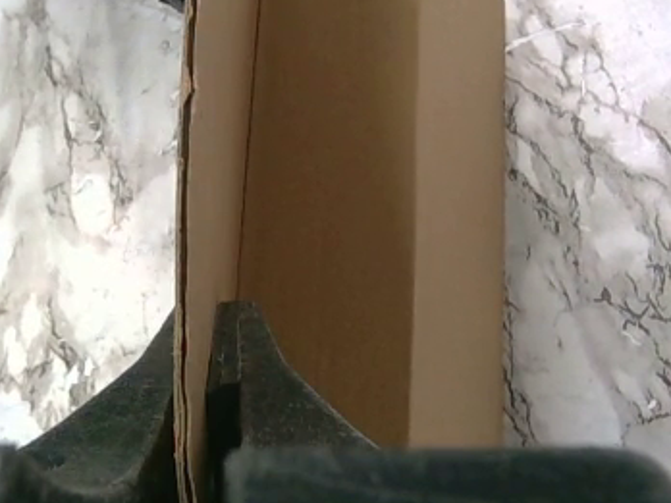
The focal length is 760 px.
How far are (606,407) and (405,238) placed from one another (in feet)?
0.36

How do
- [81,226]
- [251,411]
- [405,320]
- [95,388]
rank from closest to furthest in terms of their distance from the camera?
[251,411], [405,320], [95,388], [81,226]

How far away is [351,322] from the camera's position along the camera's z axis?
0.19 m

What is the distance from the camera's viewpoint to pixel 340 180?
195 mm

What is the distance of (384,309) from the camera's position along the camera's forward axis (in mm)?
191

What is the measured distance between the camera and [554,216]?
0.28 metres

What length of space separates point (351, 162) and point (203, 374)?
103 millimetres

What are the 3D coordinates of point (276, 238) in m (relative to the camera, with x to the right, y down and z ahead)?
(-0.016, -0.004, 0.197)

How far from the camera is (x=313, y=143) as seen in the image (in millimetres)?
198

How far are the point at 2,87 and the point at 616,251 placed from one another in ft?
1.13

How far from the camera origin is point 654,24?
0.28 metres

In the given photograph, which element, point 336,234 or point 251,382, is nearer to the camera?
point 251,382

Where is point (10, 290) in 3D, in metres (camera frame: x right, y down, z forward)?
(-0.171, 0.021, 0.386)

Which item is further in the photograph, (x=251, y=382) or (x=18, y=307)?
(x=18, y=307)

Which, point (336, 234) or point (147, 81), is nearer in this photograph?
point (336, 234)

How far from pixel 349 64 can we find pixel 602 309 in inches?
5.05

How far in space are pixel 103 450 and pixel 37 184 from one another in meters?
0.35

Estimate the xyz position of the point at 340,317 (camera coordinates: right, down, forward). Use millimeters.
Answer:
(1, 16, 192)

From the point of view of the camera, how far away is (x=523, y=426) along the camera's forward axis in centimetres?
26.7

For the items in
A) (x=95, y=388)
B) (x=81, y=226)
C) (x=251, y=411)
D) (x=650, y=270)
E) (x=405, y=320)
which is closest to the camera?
(x=251, y=411)

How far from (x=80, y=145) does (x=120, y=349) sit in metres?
0.11

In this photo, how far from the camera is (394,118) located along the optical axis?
7.67 inches

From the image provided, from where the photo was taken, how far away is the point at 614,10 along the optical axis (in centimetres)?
28.5
